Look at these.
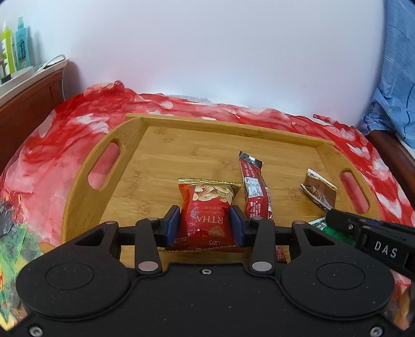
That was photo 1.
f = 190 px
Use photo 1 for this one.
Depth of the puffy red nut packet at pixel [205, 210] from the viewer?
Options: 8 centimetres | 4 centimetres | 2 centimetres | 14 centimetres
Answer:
14 centimetres
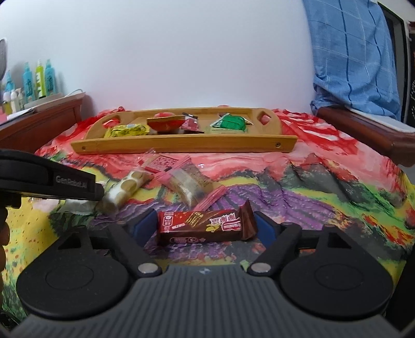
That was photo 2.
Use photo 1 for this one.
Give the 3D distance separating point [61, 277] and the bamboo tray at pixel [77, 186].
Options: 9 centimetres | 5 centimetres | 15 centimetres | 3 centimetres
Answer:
15 centimetres
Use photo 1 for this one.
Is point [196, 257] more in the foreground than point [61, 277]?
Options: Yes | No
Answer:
No
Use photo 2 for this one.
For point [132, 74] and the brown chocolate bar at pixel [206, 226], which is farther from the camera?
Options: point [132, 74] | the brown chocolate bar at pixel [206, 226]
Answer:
point [132, 74]
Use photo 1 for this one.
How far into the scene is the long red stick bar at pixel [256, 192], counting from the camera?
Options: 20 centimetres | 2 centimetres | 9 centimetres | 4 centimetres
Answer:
20 centimetres
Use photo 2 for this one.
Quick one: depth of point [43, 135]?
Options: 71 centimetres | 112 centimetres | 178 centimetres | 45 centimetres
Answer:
45 centimetres
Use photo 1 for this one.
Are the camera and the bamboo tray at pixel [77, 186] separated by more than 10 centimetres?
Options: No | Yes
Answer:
Yes
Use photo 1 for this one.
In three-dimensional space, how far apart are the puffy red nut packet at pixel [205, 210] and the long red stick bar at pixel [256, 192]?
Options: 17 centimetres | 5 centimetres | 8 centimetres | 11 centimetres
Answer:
8 centimetres
